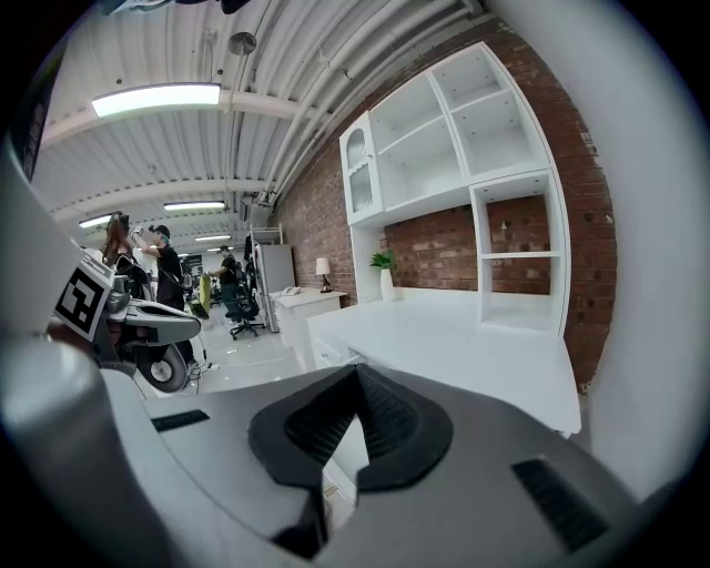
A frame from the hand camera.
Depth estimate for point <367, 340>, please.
0.58m

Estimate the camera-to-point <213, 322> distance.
3.36m

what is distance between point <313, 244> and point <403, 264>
1.47m

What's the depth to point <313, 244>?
2.22m

